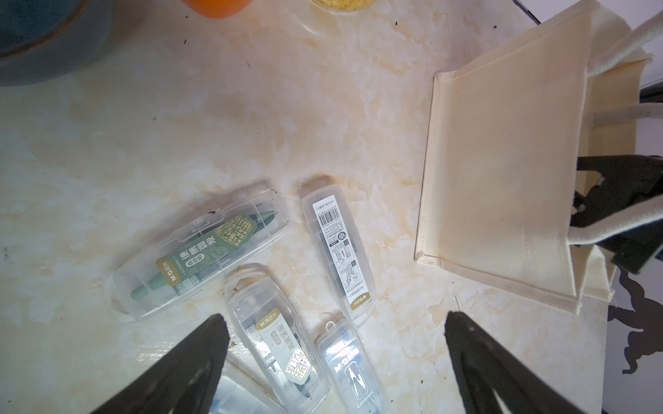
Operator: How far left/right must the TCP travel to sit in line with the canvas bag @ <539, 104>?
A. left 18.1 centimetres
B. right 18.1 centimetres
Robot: B. right 18.1 centimetres
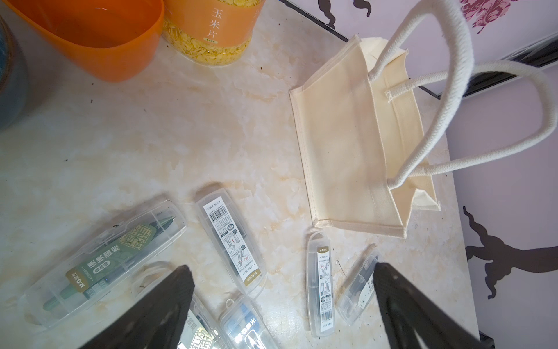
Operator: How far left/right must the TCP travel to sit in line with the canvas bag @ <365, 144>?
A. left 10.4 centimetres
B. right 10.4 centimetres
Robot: B. right 10.4 centimetres
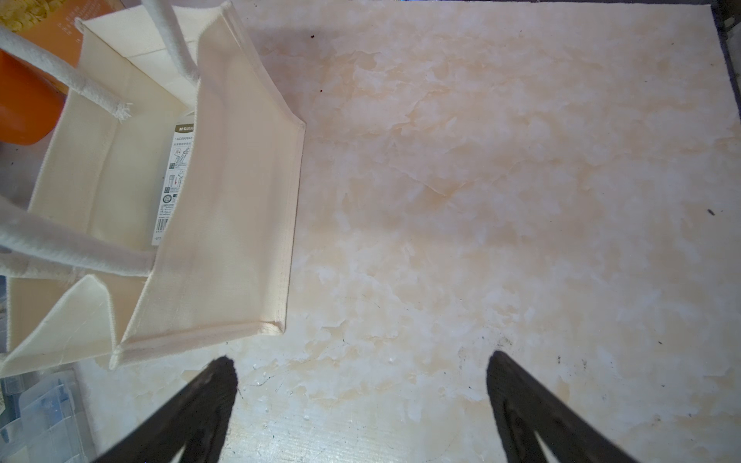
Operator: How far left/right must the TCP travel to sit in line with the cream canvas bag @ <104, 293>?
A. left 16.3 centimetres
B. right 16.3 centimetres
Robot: A. left 16.3 centimetres
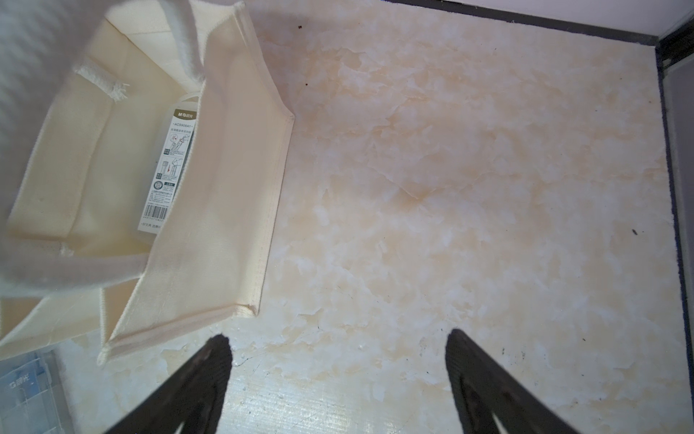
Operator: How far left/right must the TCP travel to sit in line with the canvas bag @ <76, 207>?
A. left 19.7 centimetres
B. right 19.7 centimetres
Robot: A. left 19.7 centimetres
